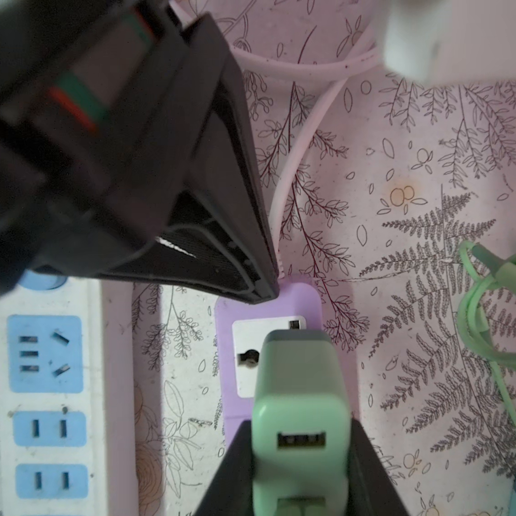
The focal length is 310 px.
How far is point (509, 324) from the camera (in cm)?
17.1
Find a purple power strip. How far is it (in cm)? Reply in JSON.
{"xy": [298, 301], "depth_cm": 13.7}
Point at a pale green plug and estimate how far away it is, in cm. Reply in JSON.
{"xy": [301, 413], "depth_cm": 7.6}
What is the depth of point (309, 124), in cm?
15.8
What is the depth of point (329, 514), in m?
0.08
